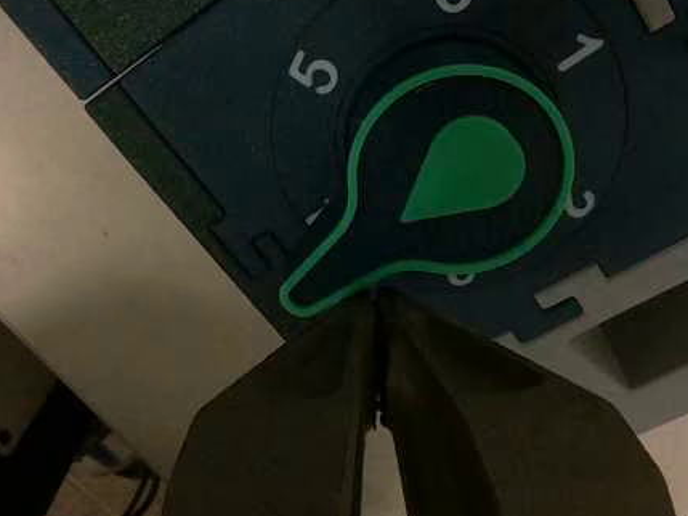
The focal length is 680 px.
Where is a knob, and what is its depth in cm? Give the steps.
Position in the image: (451, 186)
Edge pixels: (346, 163), (538, 241)
Apparent size = √((538 - 346)² + (241 - 163)²) = 207 px
Real size ≈ 3.9 cm
Distance from the camera = focal length × real size / apparent size = 680 × 3.9 / 207 = 12.8 cm
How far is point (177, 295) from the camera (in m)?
0.267
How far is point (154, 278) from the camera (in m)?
0.265
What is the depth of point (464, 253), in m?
0.134
